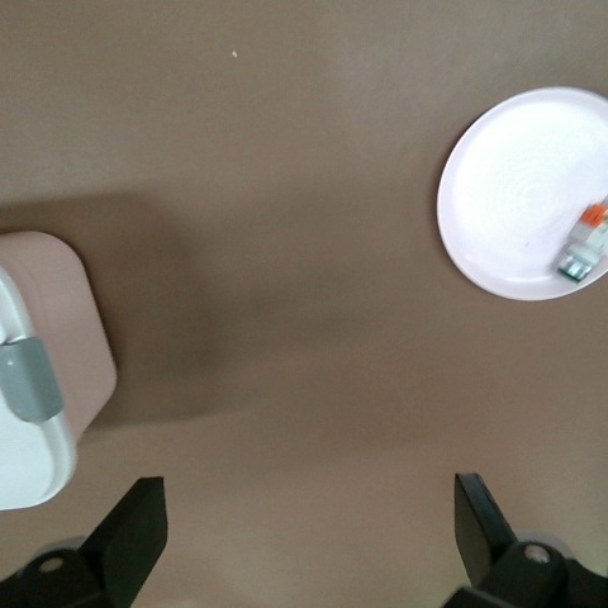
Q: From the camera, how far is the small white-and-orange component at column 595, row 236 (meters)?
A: 0.422 meters
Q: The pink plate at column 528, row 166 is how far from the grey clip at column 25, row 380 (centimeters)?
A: 44.6 centimeters
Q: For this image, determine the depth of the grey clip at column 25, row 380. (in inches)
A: 14.1 inches
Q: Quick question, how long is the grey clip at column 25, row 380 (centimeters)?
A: 6.7 centimeters
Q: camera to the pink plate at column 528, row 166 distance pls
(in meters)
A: 0.438 meters
